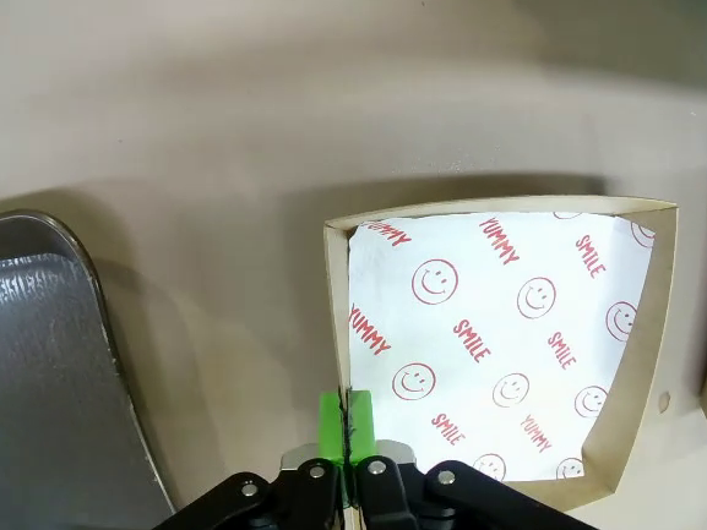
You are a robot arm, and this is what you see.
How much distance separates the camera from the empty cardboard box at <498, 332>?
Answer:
About 17.2 cm.
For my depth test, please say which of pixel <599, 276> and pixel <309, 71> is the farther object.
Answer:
Probably pixel <599, 276>.
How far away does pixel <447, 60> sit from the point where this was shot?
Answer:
Depth: 14.6 cm.
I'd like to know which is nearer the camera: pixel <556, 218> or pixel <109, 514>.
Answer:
Pixel <556, 218>, it seems.
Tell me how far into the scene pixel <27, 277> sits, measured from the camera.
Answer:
About 14.9 cm from the camera.
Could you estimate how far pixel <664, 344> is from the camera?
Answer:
The depth is 18.8 cm.
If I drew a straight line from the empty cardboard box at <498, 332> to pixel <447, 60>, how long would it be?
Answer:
Straight line: 10.7 cm.
